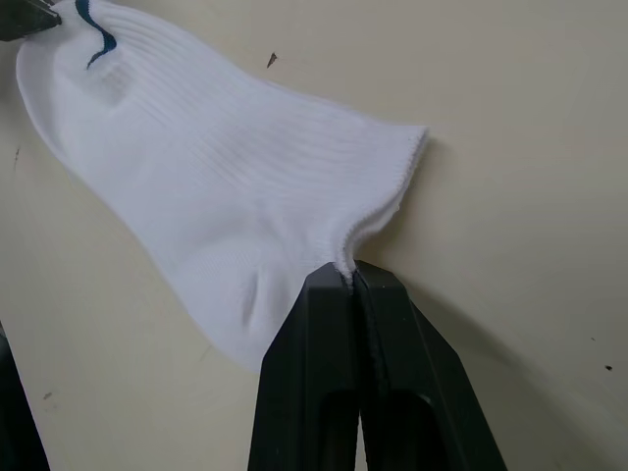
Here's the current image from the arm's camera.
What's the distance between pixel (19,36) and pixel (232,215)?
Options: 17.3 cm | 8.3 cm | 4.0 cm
17.3 cm
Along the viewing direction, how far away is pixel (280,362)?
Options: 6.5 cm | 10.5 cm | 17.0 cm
6.5 cm
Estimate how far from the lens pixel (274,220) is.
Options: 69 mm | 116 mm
116 mm
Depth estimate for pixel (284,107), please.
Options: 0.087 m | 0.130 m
0.130 m
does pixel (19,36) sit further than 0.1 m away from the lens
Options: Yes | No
Yes
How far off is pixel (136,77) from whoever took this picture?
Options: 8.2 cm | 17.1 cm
17.1 cm
